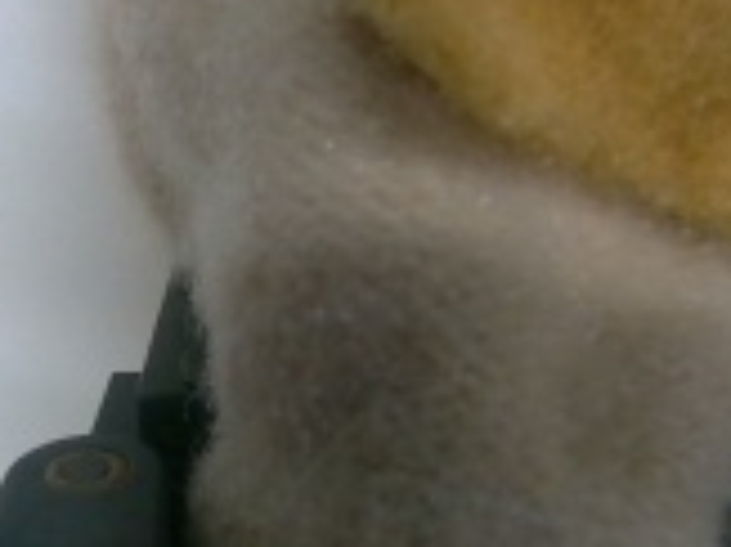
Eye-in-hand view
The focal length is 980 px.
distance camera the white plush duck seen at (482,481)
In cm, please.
Roughly 6.2 centimetres

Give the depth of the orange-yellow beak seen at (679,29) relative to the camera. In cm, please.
Roughly 6.4 centimetres

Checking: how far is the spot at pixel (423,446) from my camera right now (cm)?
Roughly 6.3 centimetres

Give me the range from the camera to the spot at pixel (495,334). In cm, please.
Roughly 6.3 centimetres

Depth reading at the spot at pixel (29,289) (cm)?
Roughly 13.3 centimetres

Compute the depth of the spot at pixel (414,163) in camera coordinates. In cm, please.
Roughly 6.5 centimetres

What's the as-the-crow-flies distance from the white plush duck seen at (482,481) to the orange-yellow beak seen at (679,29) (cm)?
Roughly 3.1 centimetres

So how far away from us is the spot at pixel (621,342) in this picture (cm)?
Roughly 6.4 centimetres

